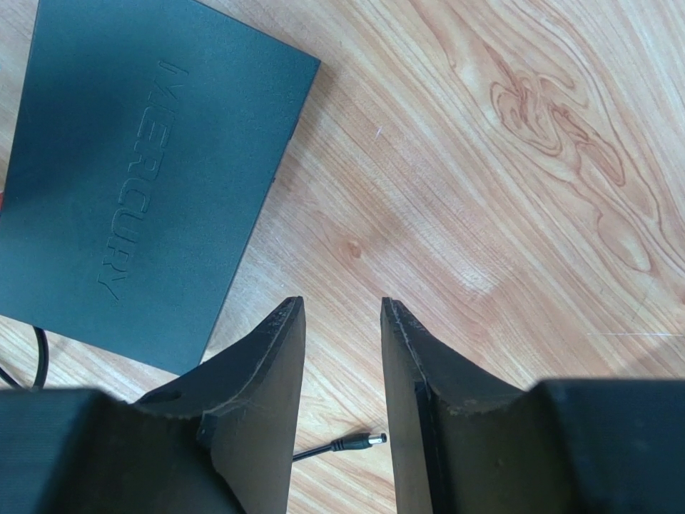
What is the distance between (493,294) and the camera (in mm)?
241

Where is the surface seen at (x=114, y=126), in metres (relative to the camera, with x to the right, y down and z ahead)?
(-0.089, -0.051, 0.179)

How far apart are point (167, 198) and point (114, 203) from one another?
0.88 inches

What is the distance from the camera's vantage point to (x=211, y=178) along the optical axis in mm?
188

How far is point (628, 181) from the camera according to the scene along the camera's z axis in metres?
0.22

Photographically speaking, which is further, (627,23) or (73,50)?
(627,23)

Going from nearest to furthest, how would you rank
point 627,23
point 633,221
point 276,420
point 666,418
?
point 666,418 < point 276,420 < point 627,23 < point 633,221

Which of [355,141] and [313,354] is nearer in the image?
[355,141]

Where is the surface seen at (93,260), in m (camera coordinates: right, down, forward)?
(-0.109, 0.002, 0.200)

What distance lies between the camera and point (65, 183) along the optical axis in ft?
0.61

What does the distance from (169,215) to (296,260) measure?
0.213 ft

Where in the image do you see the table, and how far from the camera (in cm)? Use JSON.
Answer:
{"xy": [536, 161], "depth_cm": 21.5}

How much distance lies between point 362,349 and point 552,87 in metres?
0.16

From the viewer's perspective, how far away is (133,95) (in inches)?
6.89

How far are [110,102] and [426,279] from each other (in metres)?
0.16

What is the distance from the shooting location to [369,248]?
22.9cm

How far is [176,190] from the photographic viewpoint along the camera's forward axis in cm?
19.0

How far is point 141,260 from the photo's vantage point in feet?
0.66
